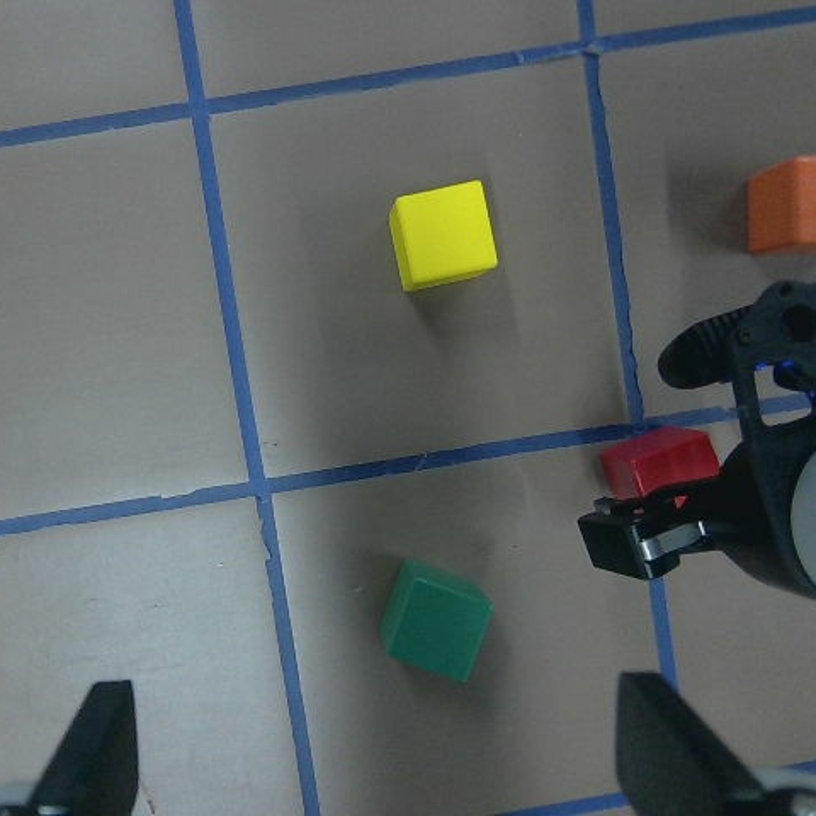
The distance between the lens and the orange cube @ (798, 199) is 44 centimetres.
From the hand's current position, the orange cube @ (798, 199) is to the right.
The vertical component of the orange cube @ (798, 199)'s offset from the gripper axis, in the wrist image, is 15 centimetres up.
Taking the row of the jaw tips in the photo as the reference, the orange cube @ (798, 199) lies above it.
